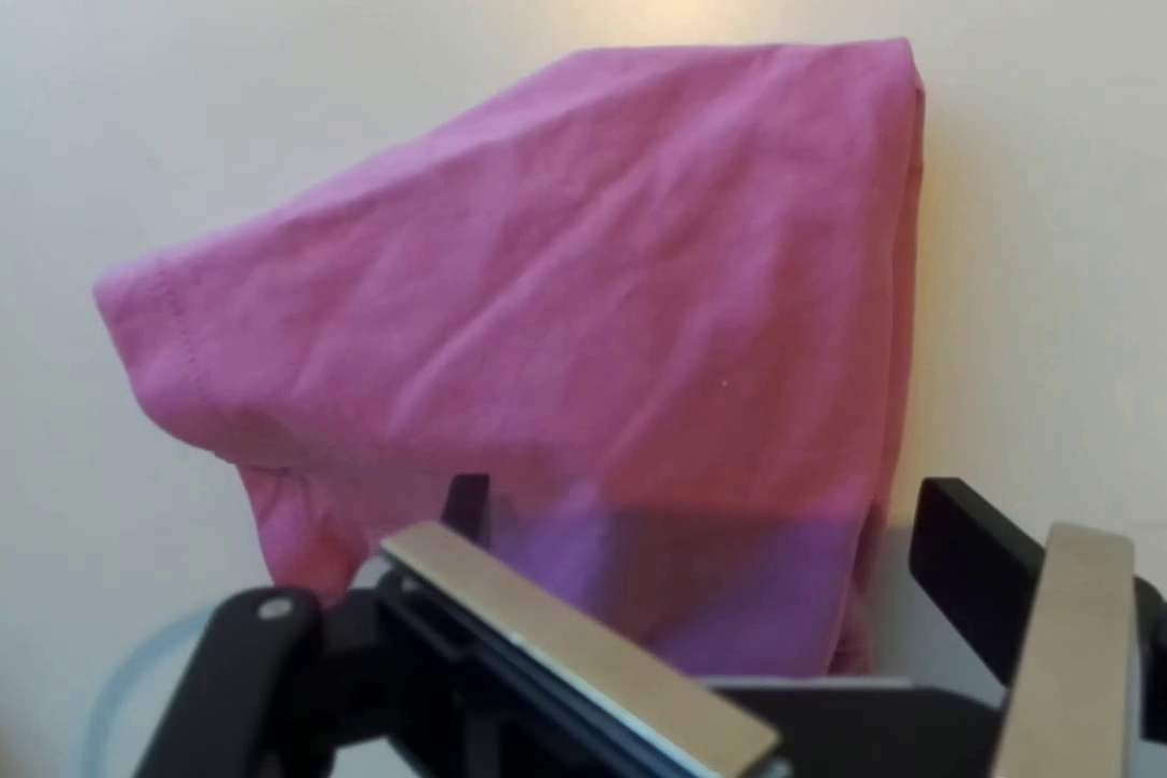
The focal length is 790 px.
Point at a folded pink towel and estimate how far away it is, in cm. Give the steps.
Position in the image: (597, 291)
Edges: (113, 342), (910, 360)
Apparent size = sqrt((910 - 113)^2 + (360 - 342)^2) = 797 px
True size ≈ 18.9 cm
Distance from the camera = focal length * true size / apparent size = 790 * 18.9 / 797 = 18.7 cm
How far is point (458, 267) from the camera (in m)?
0.179
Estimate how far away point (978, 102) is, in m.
0.198
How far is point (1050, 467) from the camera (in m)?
0.211
